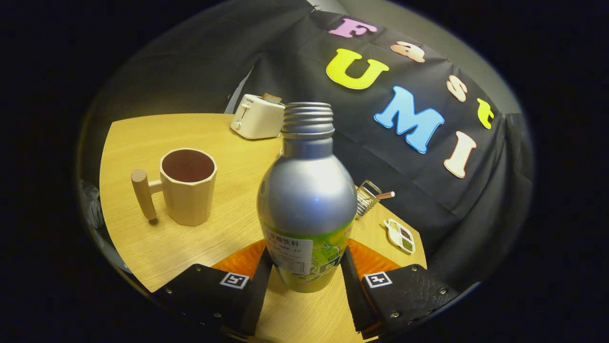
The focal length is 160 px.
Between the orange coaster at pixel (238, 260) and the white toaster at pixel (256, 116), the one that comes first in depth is the orange coaster.
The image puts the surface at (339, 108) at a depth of 0.694 metres.
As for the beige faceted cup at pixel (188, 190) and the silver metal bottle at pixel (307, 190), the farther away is the beige faceted cup.
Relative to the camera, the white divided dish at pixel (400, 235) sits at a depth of 0.413 metres.
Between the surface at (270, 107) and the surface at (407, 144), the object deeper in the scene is the surface at (407, 144).
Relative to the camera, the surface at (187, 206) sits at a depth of 0.162 metres.
